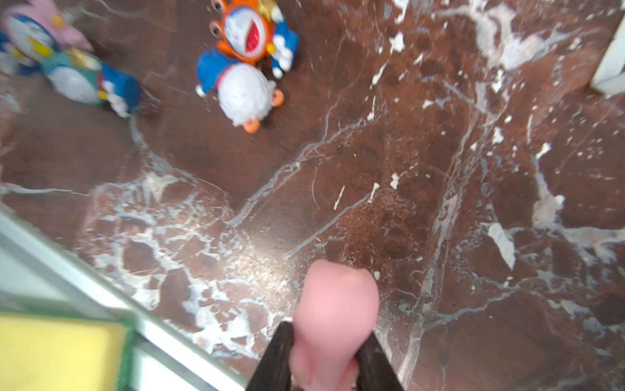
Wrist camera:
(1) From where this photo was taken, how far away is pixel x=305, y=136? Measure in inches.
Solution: Around 6.4 inches
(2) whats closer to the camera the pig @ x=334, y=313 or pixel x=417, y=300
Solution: The pig @ x=334, y=313
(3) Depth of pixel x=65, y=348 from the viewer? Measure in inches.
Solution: Around 5.9 inches
